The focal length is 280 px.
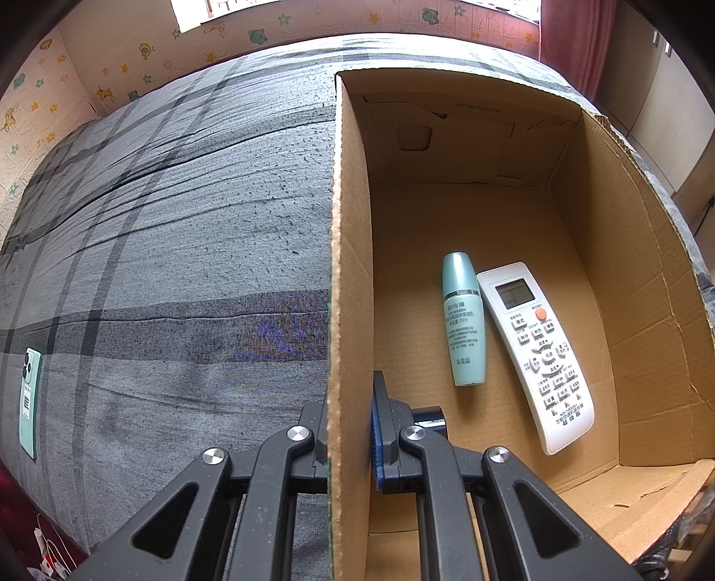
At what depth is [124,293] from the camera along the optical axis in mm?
219

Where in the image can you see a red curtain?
[577,39]

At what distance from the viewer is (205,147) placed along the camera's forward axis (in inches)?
12.45

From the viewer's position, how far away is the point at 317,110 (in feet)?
1.031

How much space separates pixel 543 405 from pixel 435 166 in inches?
8.33

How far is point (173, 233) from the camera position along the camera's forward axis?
0.246 m

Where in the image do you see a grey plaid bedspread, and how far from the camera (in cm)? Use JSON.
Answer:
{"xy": [178, 268], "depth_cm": 22.4}

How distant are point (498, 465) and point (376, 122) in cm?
22.7

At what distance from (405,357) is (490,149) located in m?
0.198

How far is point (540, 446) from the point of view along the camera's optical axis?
0.140m

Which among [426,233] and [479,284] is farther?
[426,233]

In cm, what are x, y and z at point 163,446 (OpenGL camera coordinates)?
(-14.5, -10.6, -15.5)

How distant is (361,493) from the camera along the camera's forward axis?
72 mm

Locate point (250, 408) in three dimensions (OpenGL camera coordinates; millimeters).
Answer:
(-69, -67, -168)

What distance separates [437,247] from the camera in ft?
0.673

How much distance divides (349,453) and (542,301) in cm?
17.3

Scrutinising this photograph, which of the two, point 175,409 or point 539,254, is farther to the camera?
point 539,254

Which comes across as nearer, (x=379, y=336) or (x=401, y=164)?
(x=379, y=336)

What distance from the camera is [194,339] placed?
0.192 meters
